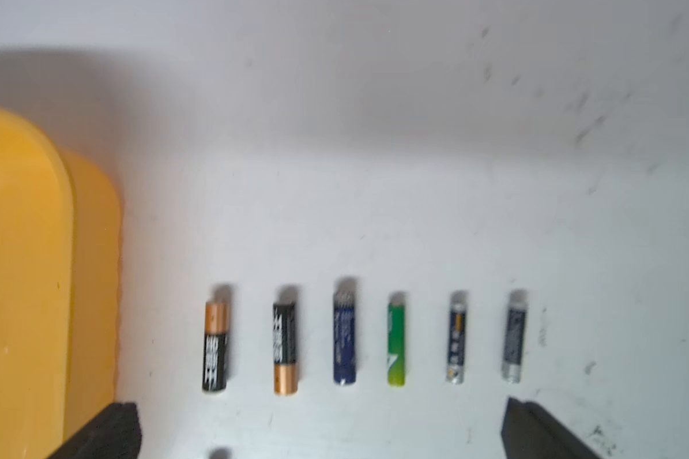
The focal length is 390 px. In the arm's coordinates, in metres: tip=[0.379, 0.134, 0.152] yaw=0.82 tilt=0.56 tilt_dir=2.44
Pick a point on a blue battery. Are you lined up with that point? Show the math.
Blue battery: pixel (342, 300)
Where the gripper would land: (325, 317)
Error right in the picture ≈ 0.010 m
Error up in the picture ≈ 0.010 m
Picture right, in the arm's axes = (cos(yaw), sin(yaw)) = (cos(0.82), sin(0.82)) = (0.682, 0.731)
Picture up, in the arm's axes = (-sin(yaw), cos(yaw)) = (-0.731, 0.682)
Move = error right × picture right + error up × picture up = 0.010 × (0.682, 0.731) + 0.010 × (-0.731, 0.682) = (0.000, 0.014) m
Goal = tip + move = (0.379, 0.134) + (0.000, 0.014) = (0.379, 0.148) m
Distance to move = √(0.000² + 0.014²) = 0.014 m
Lined up (within 0.02 m)? 0.014 < 0.02, so yes
